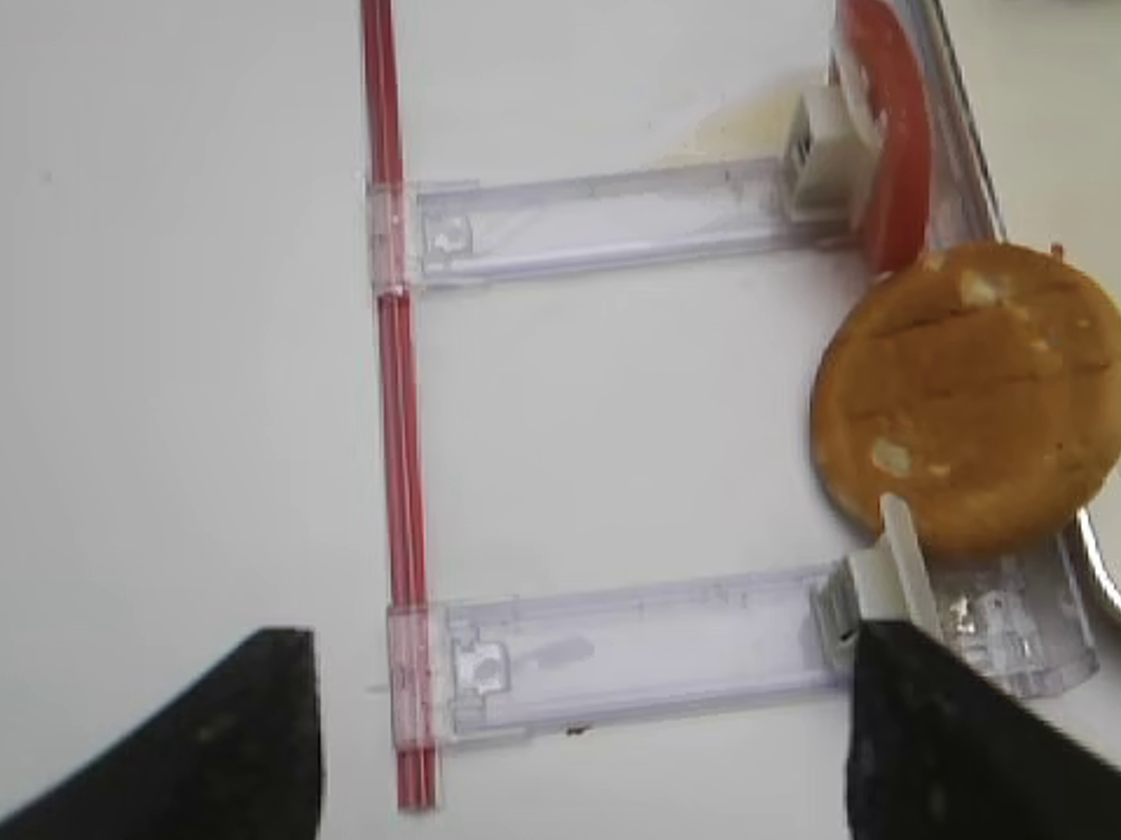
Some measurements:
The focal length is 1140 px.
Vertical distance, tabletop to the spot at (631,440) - 0.0 inches
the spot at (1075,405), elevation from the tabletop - 2.1 inches
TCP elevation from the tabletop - 7.7 inches
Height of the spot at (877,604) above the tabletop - 1.6 inches
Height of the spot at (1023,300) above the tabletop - 1.9 inches
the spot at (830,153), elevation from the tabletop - 1.5 inches
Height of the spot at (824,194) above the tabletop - 0.6 inches
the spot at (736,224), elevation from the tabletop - 0.0 inches
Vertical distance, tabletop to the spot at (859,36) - 2.3 inches
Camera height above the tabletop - 12.6 inches
